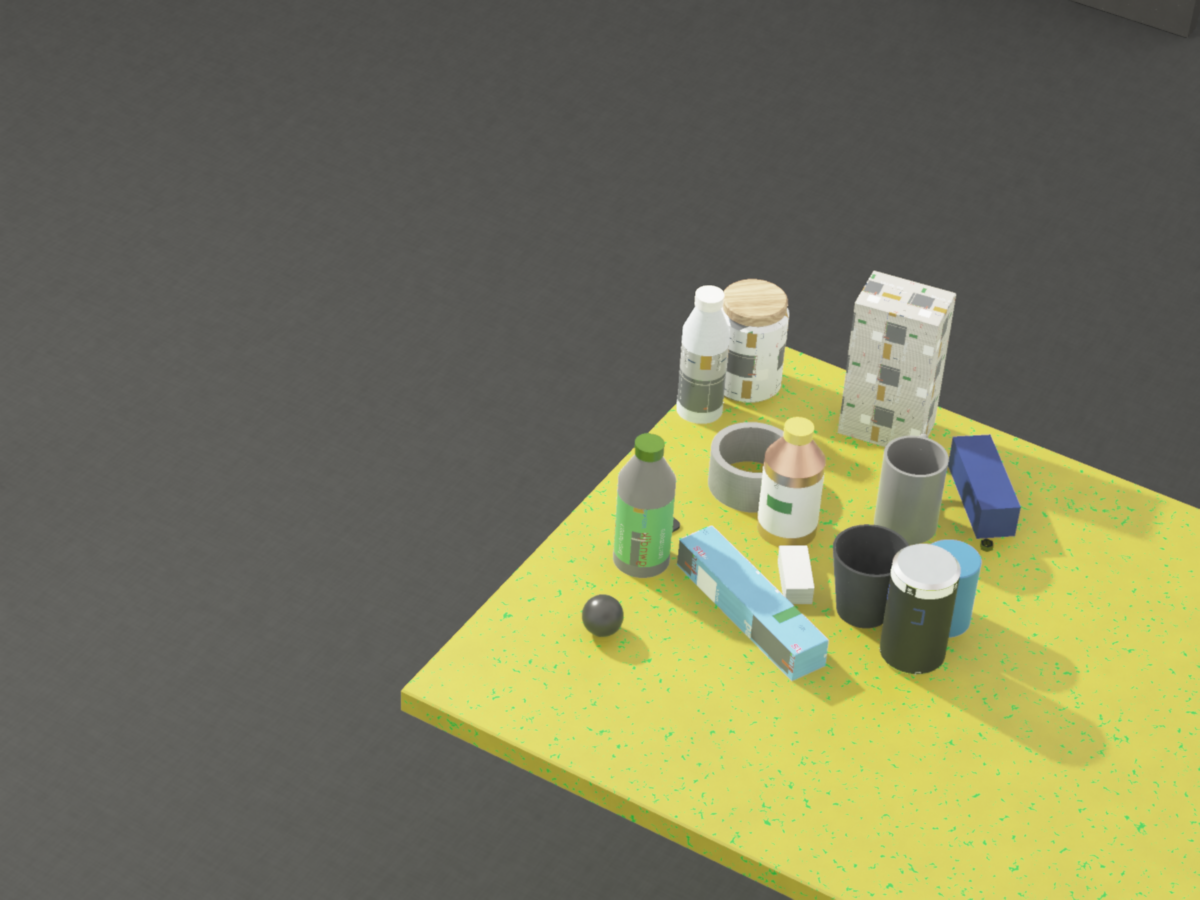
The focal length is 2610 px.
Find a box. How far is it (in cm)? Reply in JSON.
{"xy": [752, 603], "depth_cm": 260.4}
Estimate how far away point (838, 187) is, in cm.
442.8
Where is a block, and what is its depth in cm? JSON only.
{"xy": [796, 574], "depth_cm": 266.2}
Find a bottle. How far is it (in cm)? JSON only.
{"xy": [644, 510], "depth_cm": 262.1}
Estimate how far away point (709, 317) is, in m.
2.797
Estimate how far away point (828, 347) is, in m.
4.083
